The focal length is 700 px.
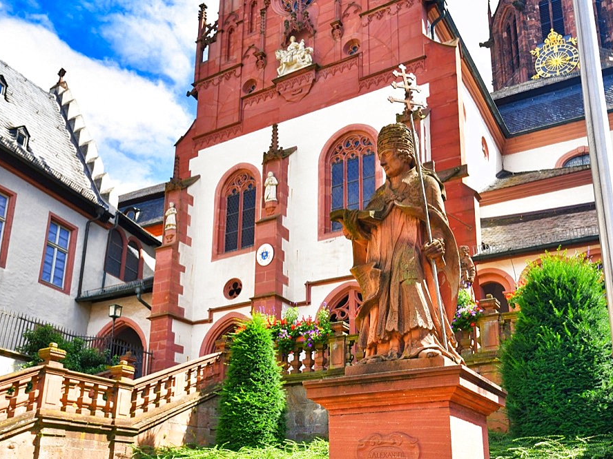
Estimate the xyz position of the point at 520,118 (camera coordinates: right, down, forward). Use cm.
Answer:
(920, -475, 3017)

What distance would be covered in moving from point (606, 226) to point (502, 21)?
132 ft

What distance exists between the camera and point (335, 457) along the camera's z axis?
5934mm

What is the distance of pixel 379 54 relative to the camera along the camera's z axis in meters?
23.0

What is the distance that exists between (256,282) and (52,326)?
6288 mm

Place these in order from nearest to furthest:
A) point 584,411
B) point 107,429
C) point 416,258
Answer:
1. point 416,258
2. point 584,411
3. point 107,429

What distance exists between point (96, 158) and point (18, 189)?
20.3ft

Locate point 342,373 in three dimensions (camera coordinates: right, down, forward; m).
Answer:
(0.69, 2.80, 13.63)

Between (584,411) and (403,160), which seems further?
(584,411)

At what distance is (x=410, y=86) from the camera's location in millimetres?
6678

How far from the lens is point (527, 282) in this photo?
12.1m

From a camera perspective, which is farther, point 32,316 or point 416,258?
point 32,316

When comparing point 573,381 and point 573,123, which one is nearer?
point 573,381

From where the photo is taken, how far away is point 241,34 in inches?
1065

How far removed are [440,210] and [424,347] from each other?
1371 millimetres

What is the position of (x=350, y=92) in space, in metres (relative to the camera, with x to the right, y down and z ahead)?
(1.44, -4.52, 23.08)

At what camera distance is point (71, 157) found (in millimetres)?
28278

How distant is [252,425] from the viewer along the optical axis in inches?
507

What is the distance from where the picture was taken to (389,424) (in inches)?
228

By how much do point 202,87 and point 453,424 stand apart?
2336cm

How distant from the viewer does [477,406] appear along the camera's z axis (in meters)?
6.05

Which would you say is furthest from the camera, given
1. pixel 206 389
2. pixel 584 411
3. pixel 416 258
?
pixel 206 389

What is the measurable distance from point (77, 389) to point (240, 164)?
12577 millimetres
